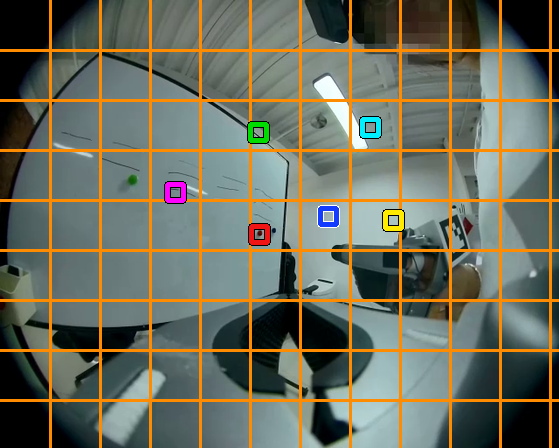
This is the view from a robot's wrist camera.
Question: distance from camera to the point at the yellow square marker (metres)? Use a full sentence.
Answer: Looking through the camera, the point at the yellow square marker is about 1.76 m away.

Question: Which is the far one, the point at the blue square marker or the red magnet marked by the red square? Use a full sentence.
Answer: Of the point at the blue square marker and the red magnet marked by the red square, the one sitting further away is the point at the blue square marker.

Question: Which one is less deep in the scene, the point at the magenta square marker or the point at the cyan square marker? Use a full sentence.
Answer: Depth-wise, of the point at the magenta square marker and the point at the cyan square marker, the nearer is the point at the magenta square marker.

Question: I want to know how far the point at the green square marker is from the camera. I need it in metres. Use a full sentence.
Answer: As far as I can tell, the point at the green square marker is 1.57 m from the camera.

